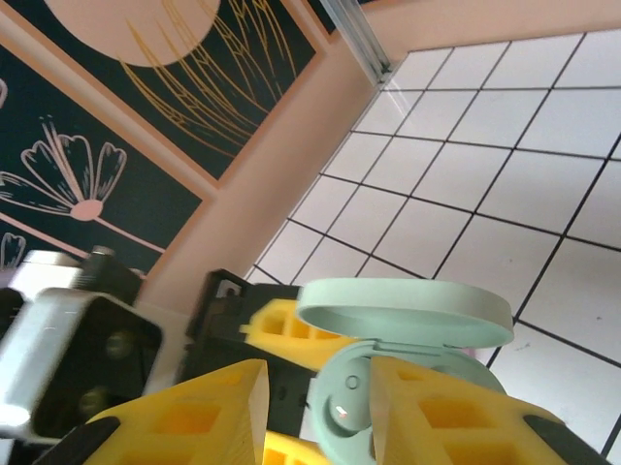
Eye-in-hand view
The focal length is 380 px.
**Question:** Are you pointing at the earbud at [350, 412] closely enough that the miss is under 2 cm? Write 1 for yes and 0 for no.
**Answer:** 0

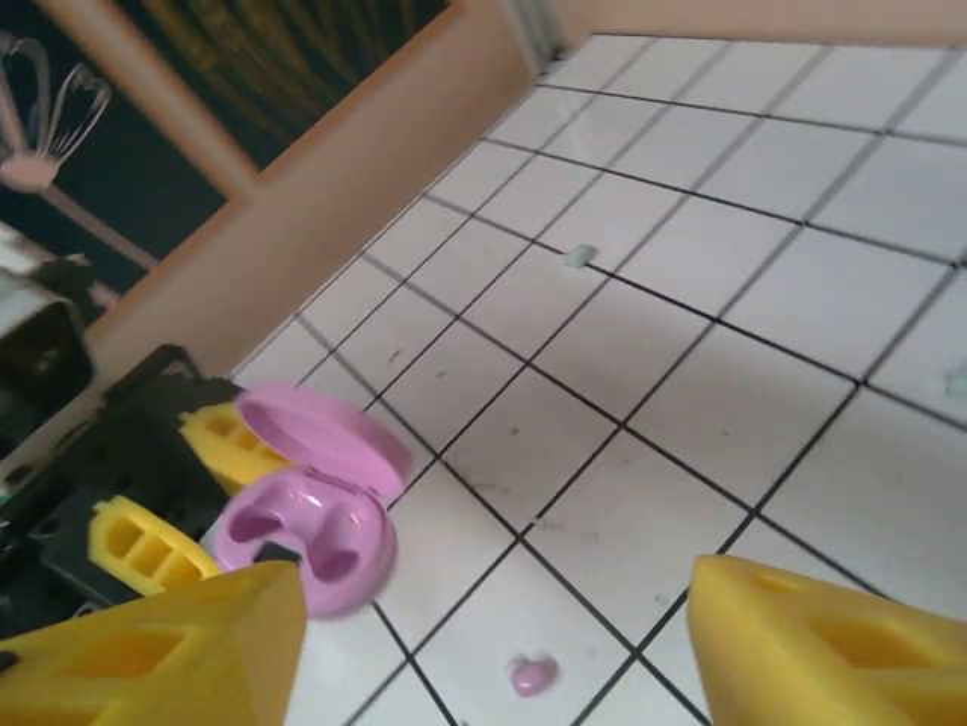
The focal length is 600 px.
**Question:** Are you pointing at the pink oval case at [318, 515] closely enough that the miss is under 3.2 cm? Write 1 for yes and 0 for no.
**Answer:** 0

